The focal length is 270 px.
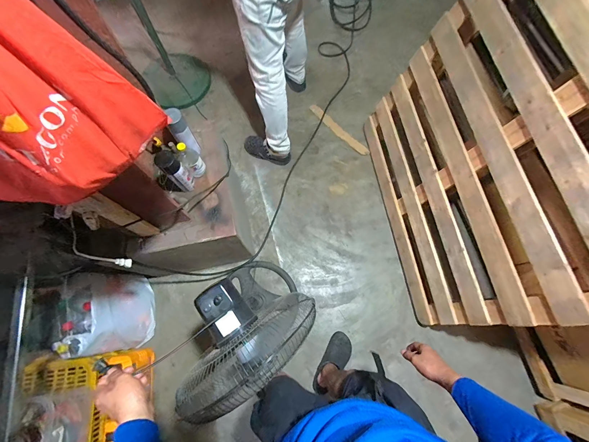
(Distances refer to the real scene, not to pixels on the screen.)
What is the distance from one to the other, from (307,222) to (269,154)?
0.448 meters

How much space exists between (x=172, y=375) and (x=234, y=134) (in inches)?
54.39

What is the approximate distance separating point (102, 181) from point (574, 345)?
1.663m

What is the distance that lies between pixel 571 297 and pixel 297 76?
1.581m

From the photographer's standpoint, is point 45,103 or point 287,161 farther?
point 287,161

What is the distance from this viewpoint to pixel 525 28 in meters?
1.001

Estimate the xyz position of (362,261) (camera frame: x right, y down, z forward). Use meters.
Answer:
(0.362, 0.216, 1.439)

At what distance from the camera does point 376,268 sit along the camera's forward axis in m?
1.429

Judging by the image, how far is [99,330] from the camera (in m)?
1.068

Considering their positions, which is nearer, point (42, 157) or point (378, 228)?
point (42, 157)

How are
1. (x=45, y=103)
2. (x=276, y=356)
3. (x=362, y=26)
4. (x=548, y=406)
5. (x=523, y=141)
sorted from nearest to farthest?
1. (x=45, y=103)
2. (x=276, y=356)
3. (x=523, y=141)
4. (x=548, y=406)
5. (x=362, y=26)

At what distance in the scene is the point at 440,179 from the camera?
1.149m

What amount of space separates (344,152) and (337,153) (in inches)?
1.56

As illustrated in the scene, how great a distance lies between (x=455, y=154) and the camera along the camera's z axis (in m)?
1.065

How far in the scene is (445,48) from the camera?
1.087 m

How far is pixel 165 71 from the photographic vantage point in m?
1.605

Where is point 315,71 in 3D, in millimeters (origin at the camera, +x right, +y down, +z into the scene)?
(134, -965, 1747)

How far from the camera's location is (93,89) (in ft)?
1.103

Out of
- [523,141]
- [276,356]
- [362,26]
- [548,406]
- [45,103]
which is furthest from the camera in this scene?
[362,26]

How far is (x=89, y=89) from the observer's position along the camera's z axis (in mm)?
332

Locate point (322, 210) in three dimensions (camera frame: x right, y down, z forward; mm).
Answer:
(154, -57, 1513)

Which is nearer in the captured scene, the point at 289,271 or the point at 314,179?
the point at 289,271

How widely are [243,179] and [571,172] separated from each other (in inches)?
52.27
